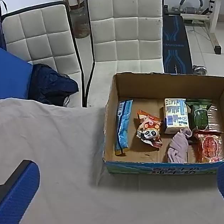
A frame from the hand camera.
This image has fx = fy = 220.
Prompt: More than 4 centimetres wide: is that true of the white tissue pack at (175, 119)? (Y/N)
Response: Y

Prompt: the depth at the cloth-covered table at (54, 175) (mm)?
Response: 520 millimetres

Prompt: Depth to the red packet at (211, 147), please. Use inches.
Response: 20.5 inches

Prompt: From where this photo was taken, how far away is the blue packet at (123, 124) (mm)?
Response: 585 millimetres

